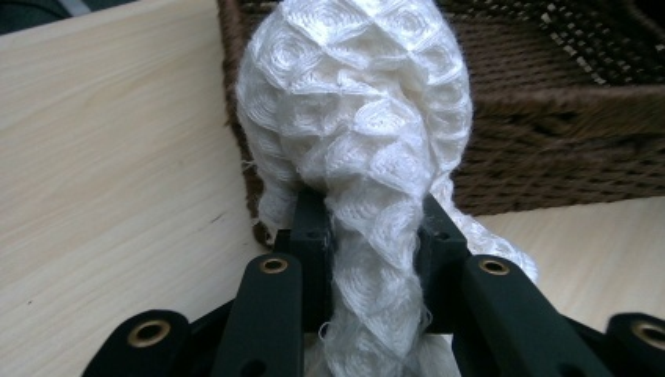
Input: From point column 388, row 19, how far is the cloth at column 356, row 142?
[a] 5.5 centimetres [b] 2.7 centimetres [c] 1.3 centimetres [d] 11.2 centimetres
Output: b
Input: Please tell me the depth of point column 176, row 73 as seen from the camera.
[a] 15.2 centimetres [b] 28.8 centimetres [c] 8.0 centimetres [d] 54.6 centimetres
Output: b
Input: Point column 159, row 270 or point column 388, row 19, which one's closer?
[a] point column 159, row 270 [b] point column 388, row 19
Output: b
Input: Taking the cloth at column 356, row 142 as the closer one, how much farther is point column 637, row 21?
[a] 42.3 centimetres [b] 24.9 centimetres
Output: b
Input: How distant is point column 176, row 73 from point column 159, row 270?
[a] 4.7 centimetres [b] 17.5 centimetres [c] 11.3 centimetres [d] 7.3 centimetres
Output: b
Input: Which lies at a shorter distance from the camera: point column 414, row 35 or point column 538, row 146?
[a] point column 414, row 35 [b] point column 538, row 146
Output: a
